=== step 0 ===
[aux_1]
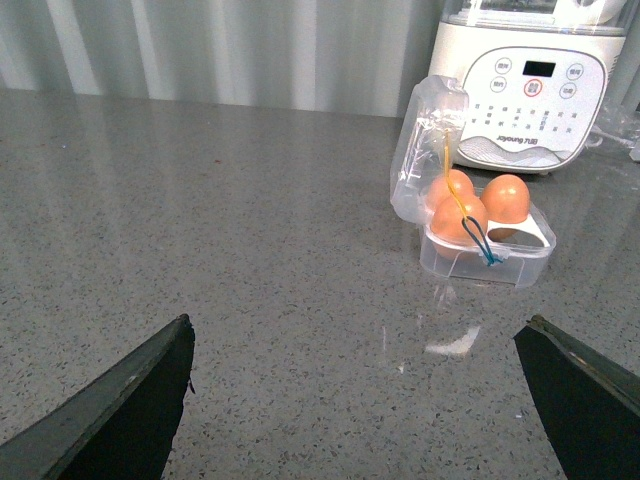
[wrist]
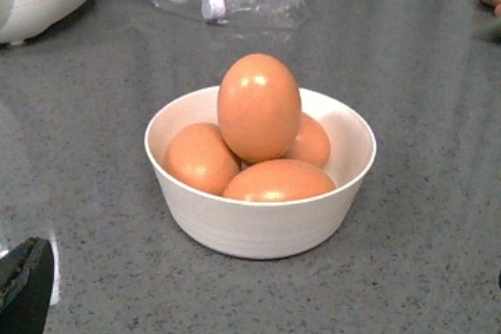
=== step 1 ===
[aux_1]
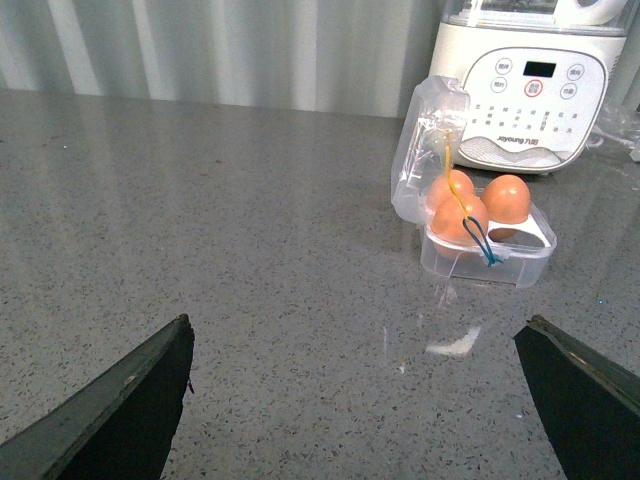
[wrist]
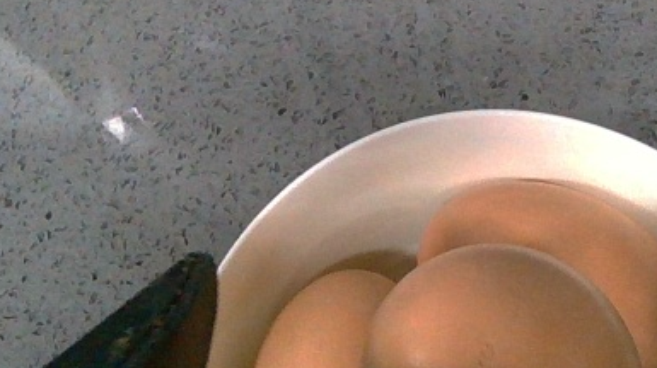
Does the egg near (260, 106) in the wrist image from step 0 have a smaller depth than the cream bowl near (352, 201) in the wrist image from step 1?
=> no
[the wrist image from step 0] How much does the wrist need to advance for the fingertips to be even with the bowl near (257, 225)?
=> 0.117 metres
